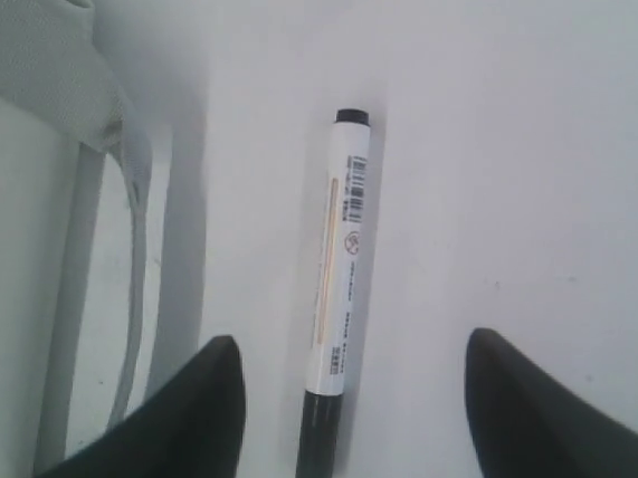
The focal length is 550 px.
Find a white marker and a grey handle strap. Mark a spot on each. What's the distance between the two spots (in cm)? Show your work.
White marker: at (343, 212), depth ≈ 20.6 cm
Grey handle strap: at (43, 65), depth ≈ 20.2 cm
Difference in the image plane ≈ 12.1 cm
Depth difference = 20.6 - 20.2 = 0.4 cm
Distance = √(difference in the image plane² + depth difference²) = √(12.1² + 0.4²) = 12.1 cm
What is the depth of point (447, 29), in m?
0.212
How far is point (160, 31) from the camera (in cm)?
23.1
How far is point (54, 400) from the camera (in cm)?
22.8
